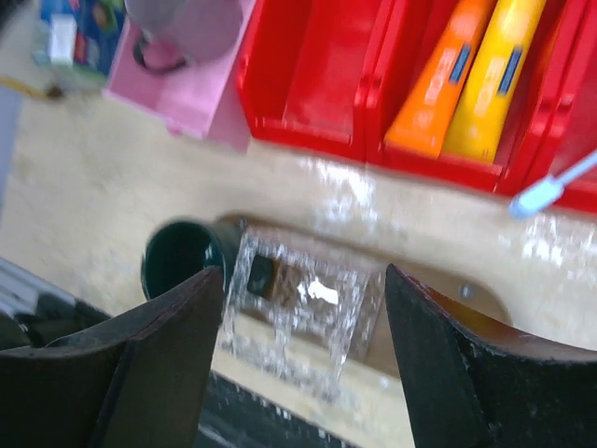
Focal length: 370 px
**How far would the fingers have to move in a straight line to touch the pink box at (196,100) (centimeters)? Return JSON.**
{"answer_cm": 35.3}

